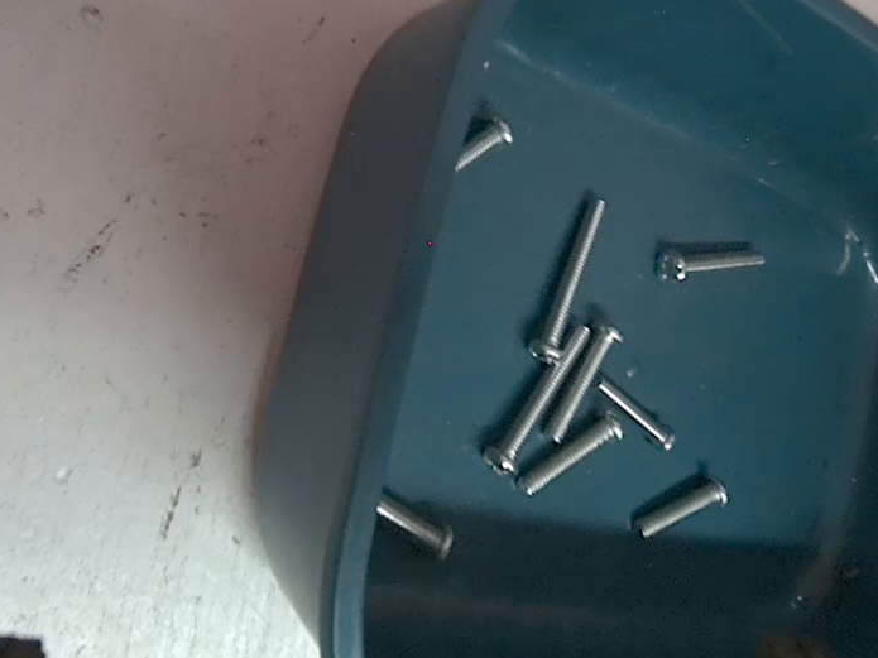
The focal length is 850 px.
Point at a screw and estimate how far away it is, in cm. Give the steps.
Location: (607, 430)
Endpoints: (520, 487), (618, 422)
Span in the image = √((618 - 520)² + (487 - 422)²) = 118 px
Physical span ≈ 3.3 cm
Depth = focal length × physical span / span in the image = 850 × 3.3 / 118 = 23.8 cm
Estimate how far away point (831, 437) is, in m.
0.294
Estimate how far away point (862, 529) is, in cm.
28.9
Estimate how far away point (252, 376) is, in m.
0.188
